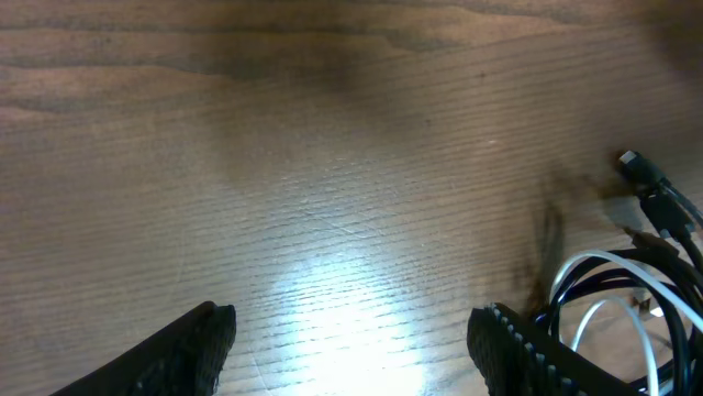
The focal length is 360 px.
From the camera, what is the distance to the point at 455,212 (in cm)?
20.1

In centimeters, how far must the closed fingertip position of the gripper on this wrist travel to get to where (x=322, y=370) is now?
12.7

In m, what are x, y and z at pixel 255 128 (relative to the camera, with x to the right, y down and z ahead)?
(-0.049, -0.035, 0.177)

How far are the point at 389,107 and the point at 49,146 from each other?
0.534 feet

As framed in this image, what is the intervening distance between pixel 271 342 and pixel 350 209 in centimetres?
8.6

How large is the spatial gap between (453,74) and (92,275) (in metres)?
0.211

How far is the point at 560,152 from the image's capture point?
205 millimetres

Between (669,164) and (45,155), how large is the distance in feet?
1.126

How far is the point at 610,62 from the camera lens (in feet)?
0.661

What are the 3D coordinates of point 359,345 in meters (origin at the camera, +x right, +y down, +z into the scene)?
(0.003, 0.085, 0.205)

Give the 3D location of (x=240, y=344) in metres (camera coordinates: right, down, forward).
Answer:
(-0.062, 0.080, 0.194)

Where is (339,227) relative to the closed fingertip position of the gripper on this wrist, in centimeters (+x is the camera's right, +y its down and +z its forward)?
(-0.7, -1.8, 9.7)

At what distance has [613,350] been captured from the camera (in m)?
0.234

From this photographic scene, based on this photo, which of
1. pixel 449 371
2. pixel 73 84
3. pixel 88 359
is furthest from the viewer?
pixel 449 371

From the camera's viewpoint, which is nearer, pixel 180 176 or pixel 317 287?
pixel 180 176

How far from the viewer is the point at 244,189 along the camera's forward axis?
0.181 m

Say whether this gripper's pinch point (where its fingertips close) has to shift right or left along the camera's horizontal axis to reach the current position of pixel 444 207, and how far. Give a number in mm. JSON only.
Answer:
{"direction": "right", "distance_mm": 51}

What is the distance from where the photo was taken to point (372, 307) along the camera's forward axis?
202 millimetres

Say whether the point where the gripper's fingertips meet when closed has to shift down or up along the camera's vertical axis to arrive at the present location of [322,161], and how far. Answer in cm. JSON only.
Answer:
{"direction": "up", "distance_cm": 5.3}

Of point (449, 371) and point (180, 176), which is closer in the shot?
point (180, 176)

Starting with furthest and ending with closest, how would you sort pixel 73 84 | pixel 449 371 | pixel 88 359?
pixel 449 371 > pixel 88 359 > pixel 73 84

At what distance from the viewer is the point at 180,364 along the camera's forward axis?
0.073 meters

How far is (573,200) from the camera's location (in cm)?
21.2

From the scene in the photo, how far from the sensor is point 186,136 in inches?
6.80

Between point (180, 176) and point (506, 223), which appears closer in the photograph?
point (180, 176)

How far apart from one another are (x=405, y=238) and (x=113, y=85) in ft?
0.534

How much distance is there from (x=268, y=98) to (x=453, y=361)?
18.5 cm
